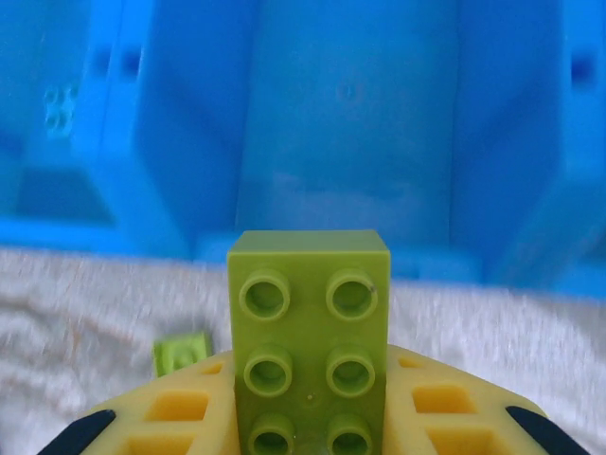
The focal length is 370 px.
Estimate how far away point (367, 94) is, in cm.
22.5
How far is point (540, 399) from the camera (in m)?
0.20
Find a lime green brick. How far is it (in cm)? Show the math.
Position in the image: (310, 289)
Endpoints: (233, 343), (386, 343)
Apparent span = 386 − 233 = 153 px
True span ≈ 3.1 cm
Depth = focal length × true span ÷ apparent span = 370 × 3.1 ÷ 153 = 7.5 cm
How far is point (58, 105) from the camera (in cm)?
22.5
